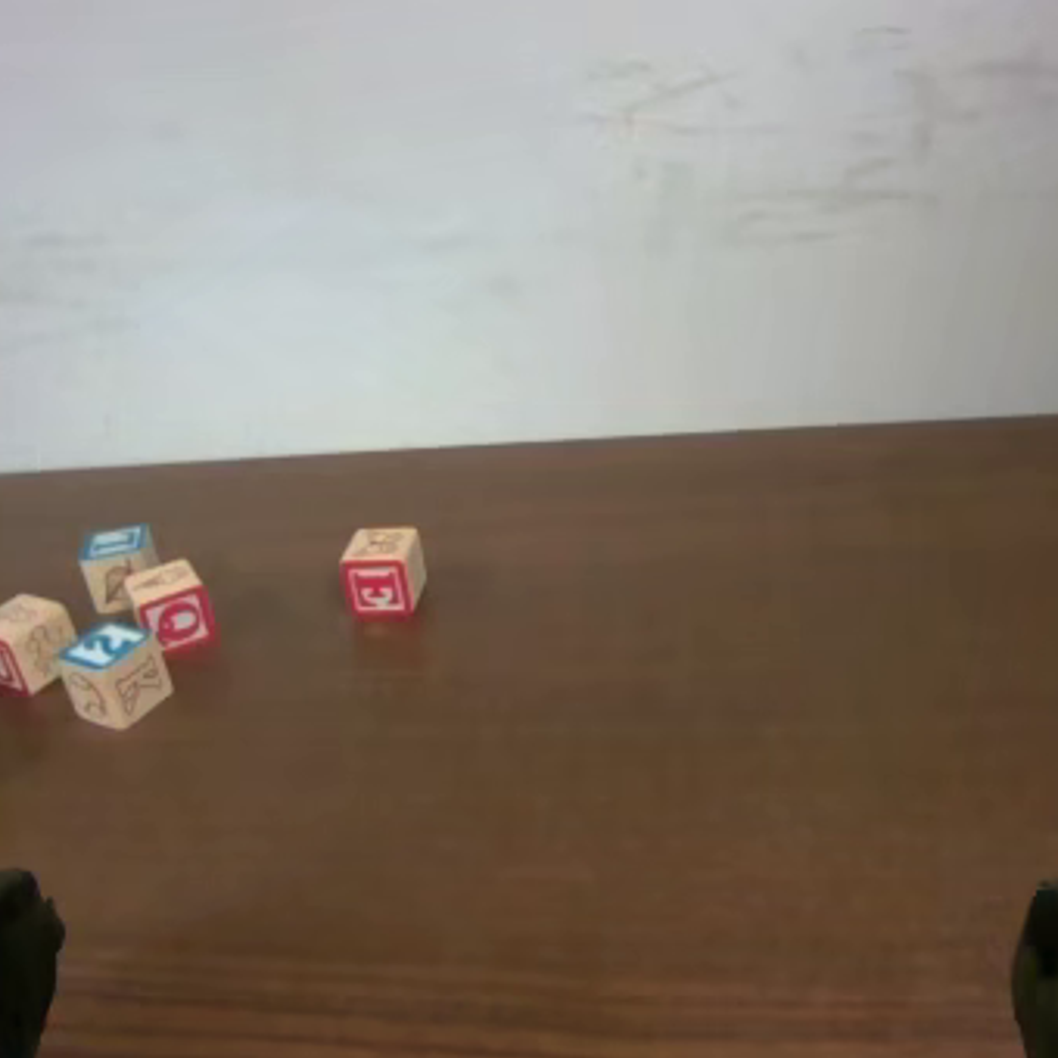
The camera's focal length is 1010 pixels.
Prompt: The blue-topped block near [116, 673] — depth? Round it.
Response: 41 cm.

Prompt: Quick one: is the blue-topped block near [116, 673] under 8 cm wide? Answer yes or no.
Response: Yes.

